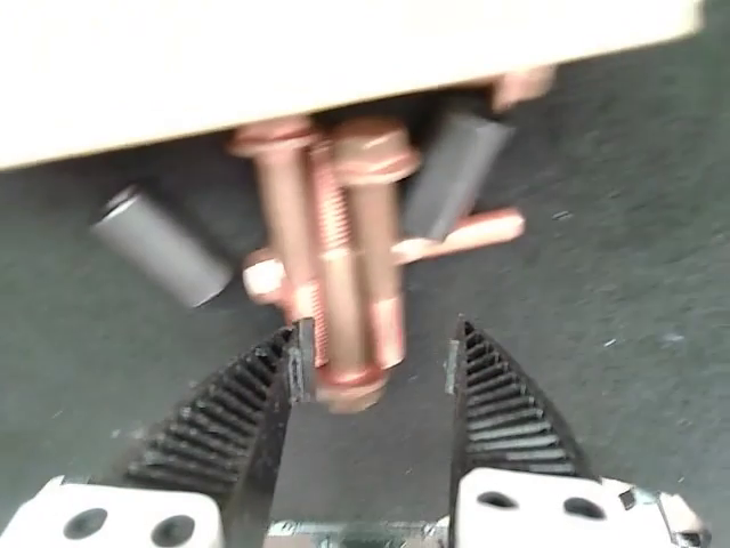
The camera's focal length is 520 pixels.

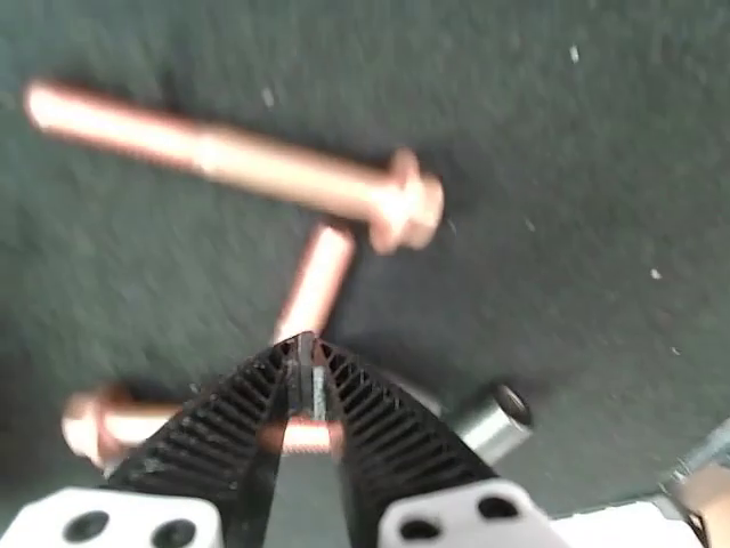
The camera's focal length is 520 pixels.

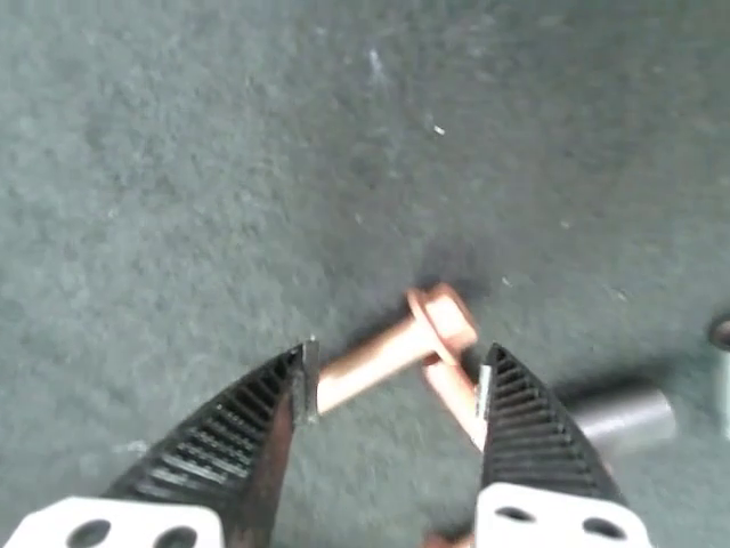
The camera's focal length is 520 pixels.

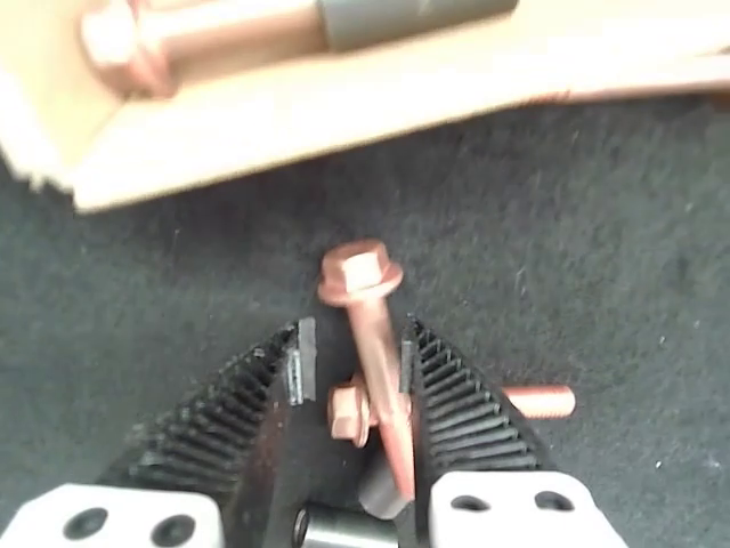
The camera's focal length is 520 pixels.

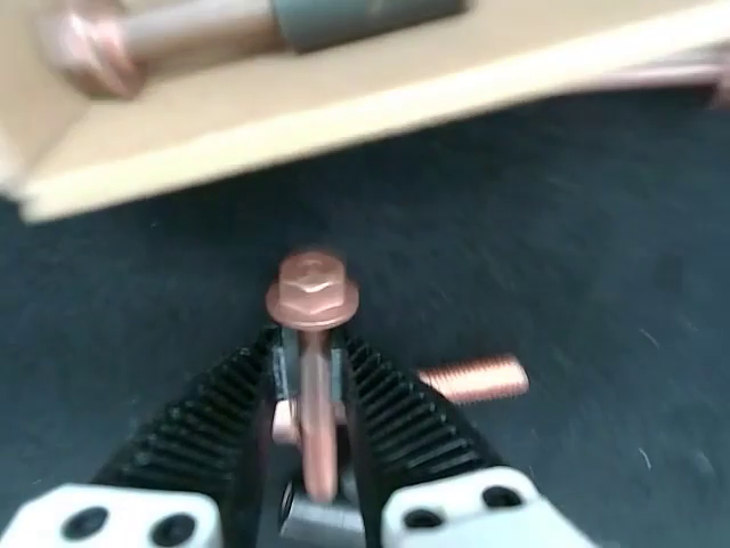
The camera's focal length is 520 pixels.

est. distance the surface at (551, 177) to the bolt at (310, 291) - 68 mm.
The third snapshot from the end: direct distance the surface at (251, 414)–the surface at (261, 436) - 6 mm.
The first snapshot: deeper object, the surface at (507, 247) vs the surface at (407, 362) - The surface at (407, 362).
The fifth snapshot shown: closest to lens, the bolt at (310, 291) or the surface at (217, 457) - The surface at (217, 457).
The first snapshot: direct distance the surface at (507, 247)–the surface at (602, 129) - 37 mm.
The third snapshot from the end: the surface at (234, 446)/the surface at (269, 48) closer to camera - The surface at (234, 446).
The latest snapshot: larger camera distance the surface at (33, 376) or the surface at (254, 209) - The surface at (33, 376).
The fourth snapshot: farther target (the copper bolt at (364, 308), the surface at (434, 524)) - The copper bolt at (364, 308).
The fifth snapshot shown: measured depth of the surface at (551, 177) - 132 mm.
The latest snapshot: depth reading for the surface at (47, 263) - 147 mm.
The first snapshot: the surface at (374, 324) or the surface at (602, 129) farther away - The surface at (374, 324).
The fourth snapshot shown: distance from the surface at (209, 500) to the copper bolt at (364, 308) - 68 mm.
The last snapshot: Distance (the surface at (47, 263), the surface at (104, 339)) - 28 mm.
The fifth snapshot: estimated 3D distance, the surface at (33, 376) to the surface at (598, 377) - 178 mm.
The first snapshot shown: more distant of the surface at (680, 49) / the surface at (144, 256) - The surface at (144, 256).
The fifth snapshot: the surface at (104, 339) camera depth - 159 mm.
